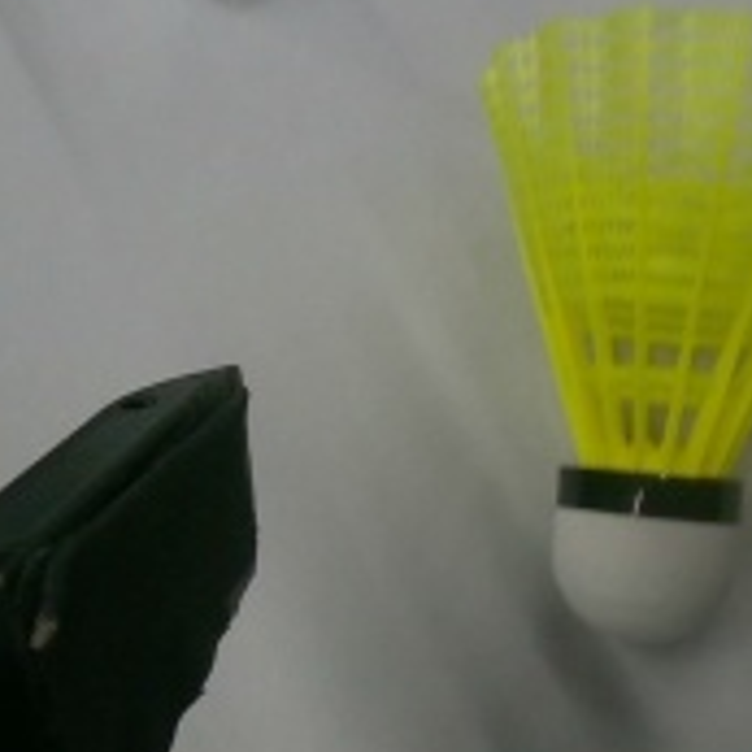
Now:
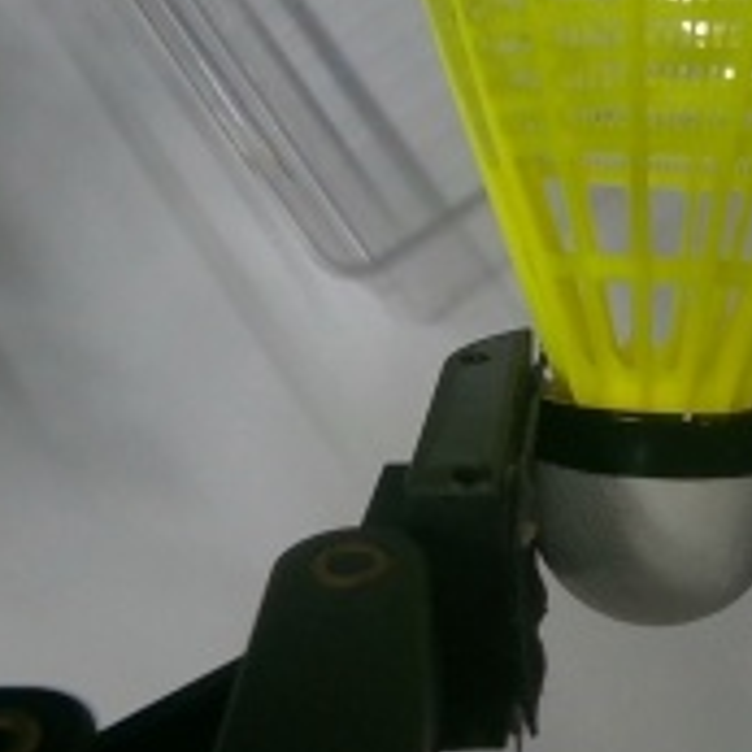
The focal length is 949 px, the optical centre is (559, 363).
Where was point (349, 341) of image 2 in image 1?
[128, 27]
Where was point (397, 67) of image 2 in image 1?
out of view
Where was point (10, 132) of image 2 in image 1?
out of view
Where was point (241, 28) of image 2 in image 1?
out of view
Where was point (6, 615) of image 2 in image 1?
out of view
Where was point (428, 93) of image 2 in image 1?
out of view
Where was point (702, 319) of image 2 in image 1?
moved
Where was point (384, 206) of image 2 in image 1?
out of view
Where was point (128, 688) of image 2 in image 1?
out of view
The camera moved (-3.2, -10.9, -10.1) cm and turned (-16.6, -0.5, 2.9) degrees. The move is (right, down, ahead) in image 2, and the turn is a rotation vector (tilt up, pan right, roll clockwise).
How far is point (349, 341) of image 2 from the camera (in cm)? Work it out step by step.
Same point in image 1: (128, 27)
Lens distortion: small
With the camera's turn undone = (128, 27) rotated by (16.6, 0.5, -2.9) degrees = (43, -298)
Parallax in y = -298 - 341 = -639 px
Pixels from centre = -298 - 363 = -661 px
Depth = (focal length * move down - pixels from centre * move ahead) / parallax = (949 * (-10.9) - (-661) * (-10.1)) / (-639) = (-10344.1 - 6676.1) / (-639) = -17020.2 / (-639) = 26.6 cm
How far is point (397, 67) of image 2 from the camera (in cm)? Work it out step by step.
Same point in image 1: out of view, so can't triangulate
Depth by eye ~ 27.1 cm
